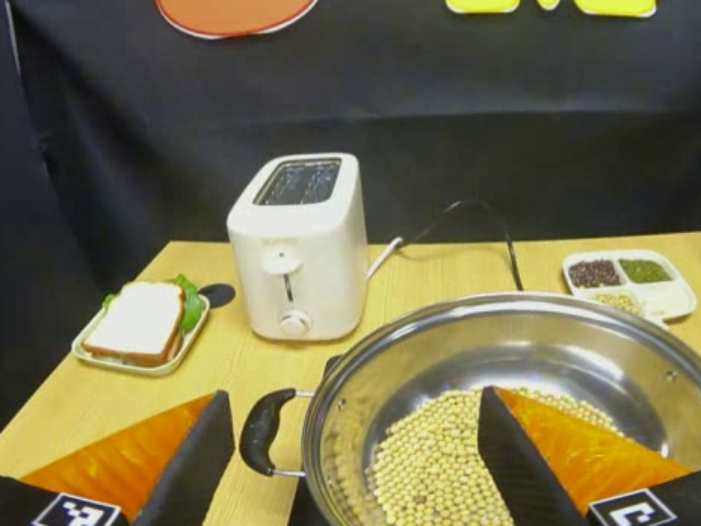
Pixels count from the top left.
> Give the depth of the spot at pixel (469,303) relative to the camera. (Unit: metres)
It's roughly 0.360 m from the lens.
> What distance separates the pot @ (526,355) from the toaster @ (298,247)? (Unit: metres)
Somewhere around 0.229 m.
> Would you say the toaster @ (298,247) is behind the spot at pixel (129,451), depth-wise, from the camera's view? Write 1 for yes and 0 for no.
1
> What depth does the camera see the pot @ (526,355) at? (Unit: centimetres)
About 36.1 cm from the camera.
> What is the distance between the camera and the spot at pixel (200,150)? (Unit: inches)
27.7 in, roughly.
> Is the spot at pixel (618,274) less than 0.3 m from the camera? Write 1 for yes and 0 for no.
0
